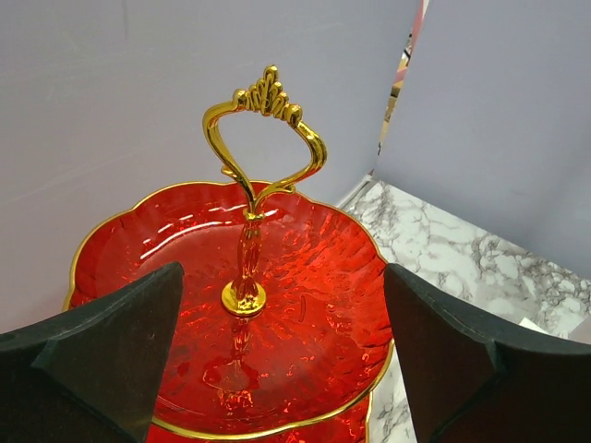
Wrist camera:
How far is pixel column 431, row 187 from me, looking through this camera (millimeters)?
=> 733 millimeters
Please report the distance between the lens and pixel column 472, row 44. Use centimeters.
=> 57.8 centimeters
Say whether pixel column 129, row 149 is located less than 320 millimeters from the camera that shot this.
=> Yep
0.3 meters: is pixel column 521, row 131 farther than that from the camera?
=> Yep
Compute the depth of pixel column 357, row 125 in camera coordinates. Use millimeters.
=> 612 millimeters
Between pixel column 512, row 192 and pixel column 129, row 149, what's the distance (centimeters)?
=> 63.8 centimeters
